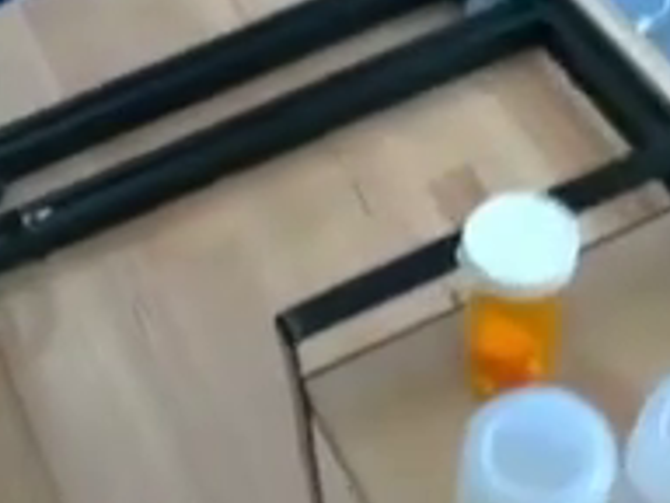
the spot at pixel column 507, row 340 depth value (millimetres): 289
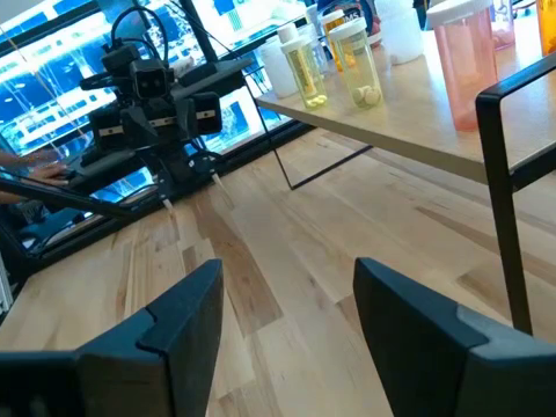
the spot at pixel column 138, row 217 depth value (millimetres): 734
